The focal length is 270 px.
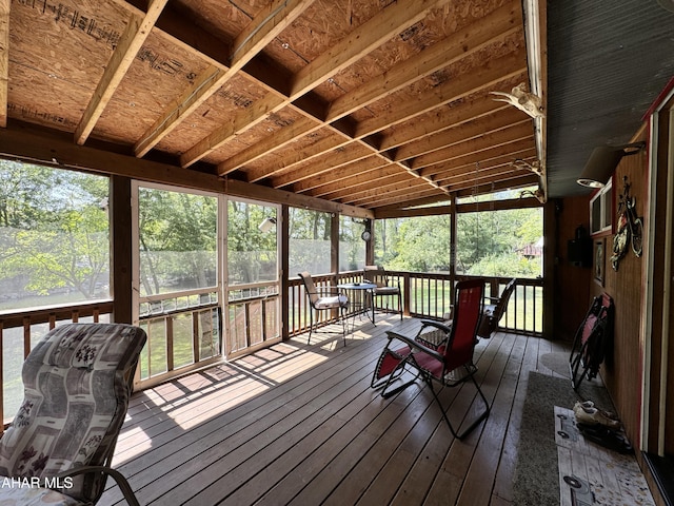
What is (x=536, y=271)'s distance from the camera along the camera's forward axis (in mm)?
5133

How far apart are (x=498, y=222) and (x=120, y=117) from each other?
6.76 metres

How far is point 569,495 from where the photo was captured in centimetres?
157

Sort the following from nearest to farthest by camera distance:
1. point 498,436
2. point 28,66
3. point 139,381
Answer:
point 28,66, point 498,436, point 139,381

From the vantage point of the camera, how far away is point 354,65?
1889mm

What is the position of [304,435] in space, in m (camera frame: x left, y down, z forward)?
(0.25, 1.45, 2.11)

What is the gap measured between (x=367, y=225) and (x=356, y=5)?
5.22 m

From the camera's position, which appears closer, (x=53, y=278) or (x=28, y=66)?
(x=28, y=66)

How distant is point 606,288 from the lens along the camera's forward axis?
9.66 feet

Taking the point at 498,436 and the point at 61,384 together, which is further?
the point at 498,436

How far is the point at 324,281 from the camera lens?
5.35 metres

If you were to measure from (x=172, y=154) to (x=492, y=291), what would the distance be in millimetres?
5386

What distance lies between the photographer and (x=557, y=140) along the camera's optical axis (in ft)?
6.95

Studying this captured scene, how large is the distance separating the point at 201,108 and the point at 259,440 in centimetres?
276

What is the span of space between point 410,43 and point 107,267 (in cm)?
330

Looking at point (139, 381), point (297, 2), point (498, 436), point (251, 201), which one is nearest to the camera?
point (297, 2)

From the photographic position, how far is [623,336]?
7.16 ft

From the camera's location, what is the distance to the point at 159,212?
304 cm

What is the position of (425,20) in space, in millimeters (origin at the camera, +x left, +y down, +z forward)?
(-514, -1342, 1539)

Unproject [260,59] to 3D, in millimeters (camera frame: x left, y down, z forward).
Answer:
(509, -1288, 1775)

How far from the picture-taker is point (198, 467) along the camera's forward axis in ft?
5.95

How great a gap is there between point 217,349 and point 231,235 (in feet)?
5.10
